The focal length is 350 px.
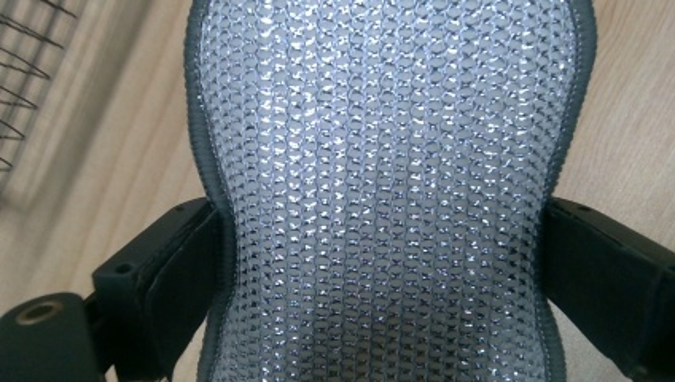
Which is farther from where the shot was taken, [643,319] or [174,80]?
[174,80]

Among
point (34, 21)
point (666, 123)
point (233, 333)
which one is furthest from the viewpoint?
point (34, 21)

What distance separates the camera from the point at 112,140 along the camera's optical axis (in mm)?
139

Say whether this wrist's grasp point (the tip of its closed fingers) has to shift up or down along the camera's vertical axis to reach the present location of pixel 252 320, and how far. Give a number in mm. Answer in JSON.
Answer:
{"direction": "down", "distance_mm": 24}

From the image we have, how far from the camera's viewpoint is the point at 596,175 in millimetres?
120

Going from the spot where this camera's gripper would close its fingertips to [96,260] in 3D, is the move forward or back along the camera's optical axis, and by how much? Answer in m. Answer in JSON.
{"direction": "forward", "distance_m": 0.029}

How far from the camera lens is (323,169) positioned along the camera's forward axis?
75 millimetres

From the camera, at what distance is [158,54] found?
13.6 cm

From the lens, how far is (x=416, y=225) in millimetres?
77

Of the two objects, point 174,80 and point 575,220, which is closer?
point 575,220

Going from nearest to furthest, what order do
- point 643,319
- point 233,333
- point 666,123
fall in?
point 643,319 < point 233,333 < point 666,123

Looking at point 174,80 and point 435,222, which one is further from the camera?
point 174,80

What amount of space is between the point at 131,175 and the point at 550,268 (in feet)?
0.49

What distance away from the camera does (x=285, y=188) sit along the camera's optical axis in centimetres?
7.5

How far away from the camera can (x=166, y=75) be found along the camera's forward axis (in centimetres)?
13.6

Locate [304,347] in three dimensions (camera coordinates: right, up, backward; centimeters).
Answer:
(-0.7, -3.7, -8.0)

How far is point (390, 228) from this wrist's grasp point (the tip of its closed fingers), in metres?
0.04

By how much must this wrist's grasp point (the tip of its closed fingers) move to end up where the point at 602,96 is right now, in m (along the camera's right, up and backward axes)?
(0.082, 0.039, -0.006)

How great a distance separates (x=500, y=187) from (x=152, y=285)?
73mm

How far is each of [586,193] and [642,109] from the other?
3.4cm

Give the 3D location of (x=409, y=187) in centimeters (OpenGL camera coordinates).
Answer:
(1.6, 0.1, -7.6)

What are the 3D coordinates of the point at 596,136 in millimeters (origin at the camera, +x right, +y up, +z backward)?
(91, 19, -119)

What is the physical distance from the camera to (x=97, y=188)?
141 millimetres

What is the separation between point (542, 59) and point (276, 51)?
0.06 m

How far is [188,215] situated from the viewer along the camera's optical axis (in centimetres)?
7.8

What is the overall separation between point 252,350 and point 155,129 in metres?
0.10

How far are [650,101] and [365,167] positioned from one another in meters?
0.11
